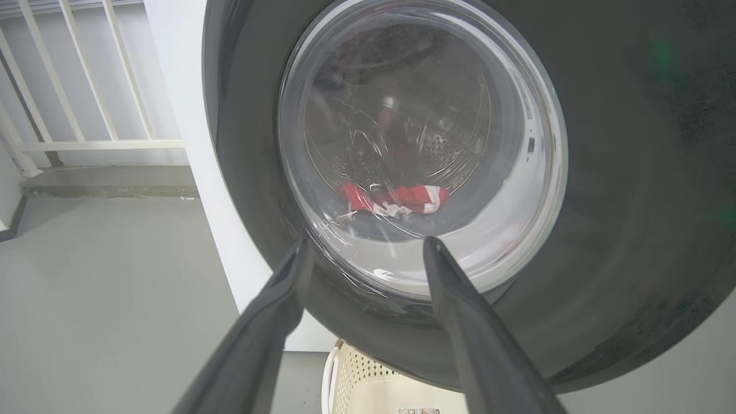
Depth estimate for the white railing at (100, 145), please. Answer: Looks like 118.8 centimeters.
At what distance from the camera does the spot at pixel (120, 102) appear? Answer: The camera is 112.6 centimeters from the spot at pixel (120, 102).
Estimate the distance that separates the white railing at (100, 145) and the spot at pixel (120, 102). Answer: ~22.8 centimeters
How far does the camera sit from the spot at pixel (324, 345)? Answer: About 59.8 centimeters from the camera.
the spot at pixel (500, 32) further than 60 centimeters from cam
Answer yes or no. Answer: no
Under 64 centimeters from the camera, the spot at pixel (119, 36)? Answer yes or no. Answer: no
